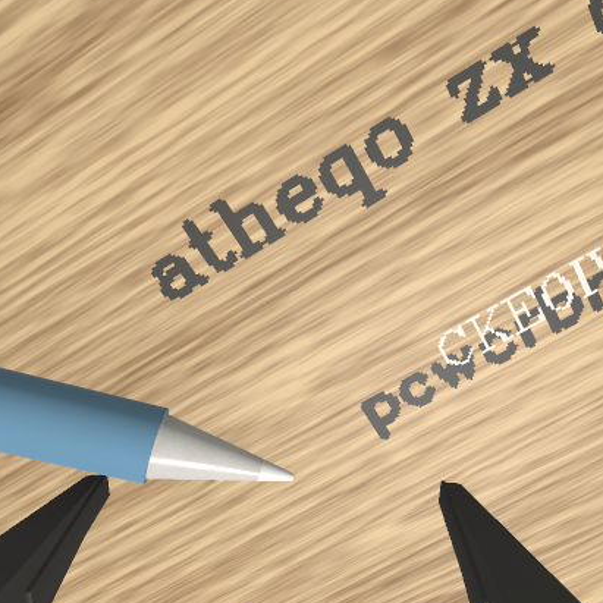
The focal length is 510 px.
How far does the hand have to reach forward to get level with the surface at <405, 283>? 10 millimeters
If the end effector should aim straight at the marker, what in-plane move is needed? left 45 millimeters, up 24 millimeters
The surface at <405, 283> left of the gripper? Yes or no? no
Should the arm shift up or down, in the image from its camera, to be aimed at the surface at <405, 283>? up
